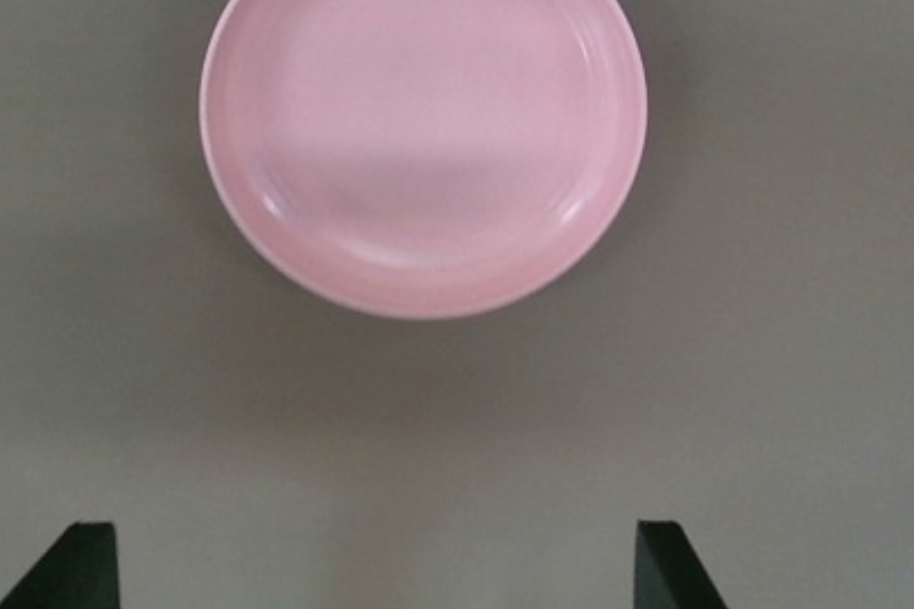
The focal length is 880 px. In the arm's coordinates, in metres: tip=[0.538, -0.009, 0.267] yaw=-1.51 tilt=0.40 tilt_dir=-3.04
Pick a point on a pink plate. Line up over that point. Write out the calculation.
Pink plate: at (424, 109)
Going straight down, the gripper lands at: (399, 71)
Error right in the image ~ 0.011 m
Error up in the image ~ -0.019 m
Image right, in the arm's axes = (cos(yaw), sin(yaw)) = (cos(-1.51), sin(-1.51)) = (0.061, -0.998)
Image up, in the arm's axes = (-sin(yaw), cos(yaw)) = (0.998, 0.061)
Move = error right * image right + error up * image up = 0.011 * (0.061, -0.998) + (-0.019) * (0.998, 0.061) = (-0.018, -0.012) m
Goal = tip + move = (0.538, -0.009) + (-0.018, -0.012) = (0.520, -0.021) m
Length of the move = sqrt((-0.018)**2 + (-0.012)**2) = 0.022 m
Lined up already (within 0.02 m)? 0.022 >= 0.02, so no
